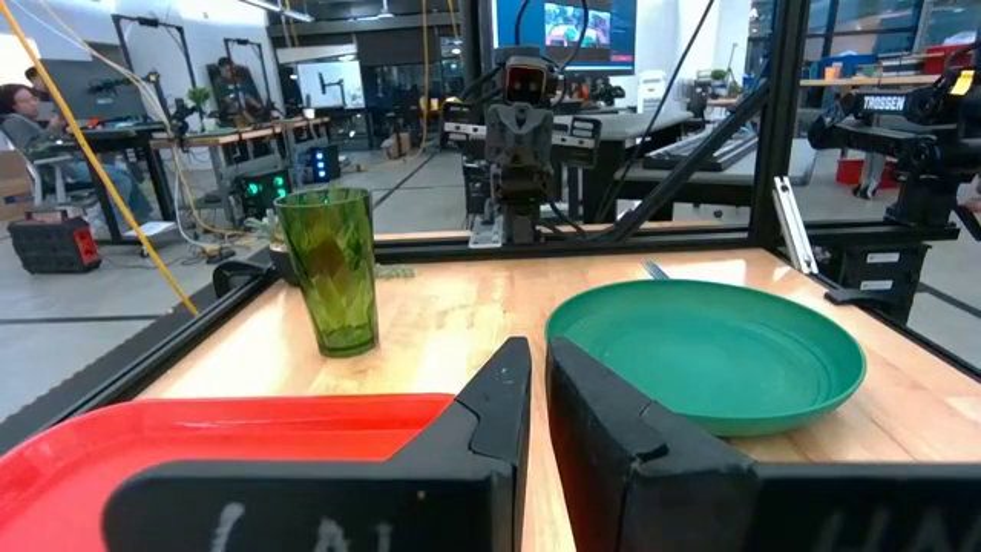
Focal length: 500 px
1. What are the camera-frame x, y, z coordinates of the cup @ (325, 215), in millimetres? The axes are x forward, y left, z up.
446, 152, 59
